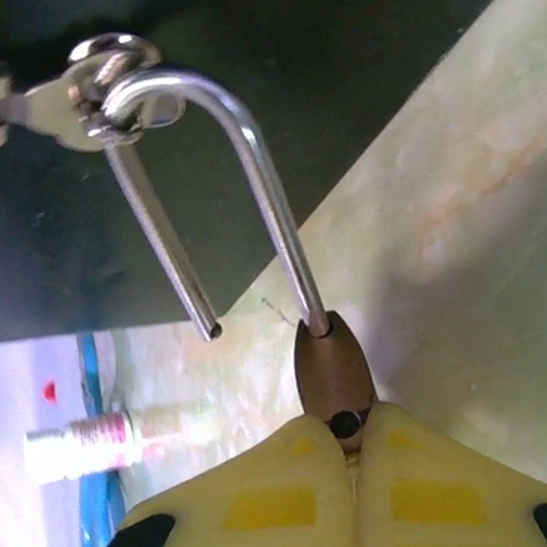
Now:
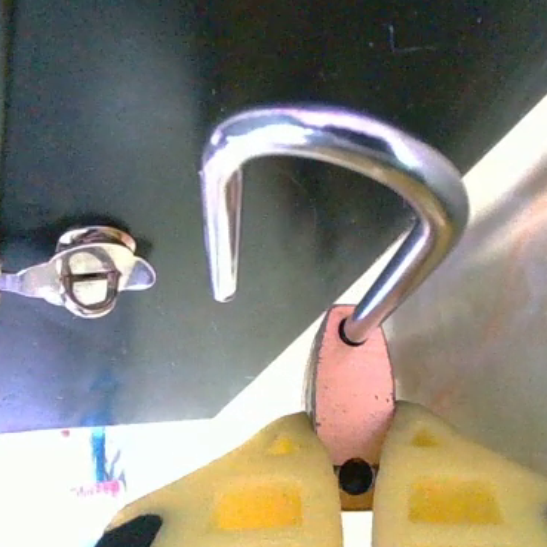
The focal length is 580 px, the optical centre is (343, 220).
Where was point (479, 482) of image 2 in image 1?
on the gripper
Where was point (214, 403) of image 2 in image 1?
[229, 286]
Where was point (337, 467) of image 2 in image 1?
on the gripper
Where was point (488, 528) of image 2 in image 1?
on the gripper
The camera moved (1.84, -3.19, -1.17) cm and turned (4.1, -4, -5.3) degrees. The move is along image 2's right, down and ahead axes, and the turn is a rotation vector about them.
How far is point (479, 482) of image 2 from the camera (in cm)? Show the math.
Match in image 1: it moves with the camera, so can't triangulate
Depth by eye ≈ 7.0 cm
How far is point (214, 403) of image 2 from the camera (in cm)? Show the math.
Match in image 1: (229, 286)
Lens distortion: small
Corrected for the turn = (229, 286) rotated by (-4.1, 4, 5.3) degrees = (262, 318)
Shift in y = 318 − 403 = -85 px
Pixels from centre = 318 − 220 = 98 px
Depth = (focal length × move down − pixels from centre × move ahead) ÷ shift = (580 × (-3.19) − 98 × (-1.17)) ÷ (-85) = (-1850.2 − (-114.66)) ÷ (-85) = -1735.54 ÷ (-85) = 20.4 cm
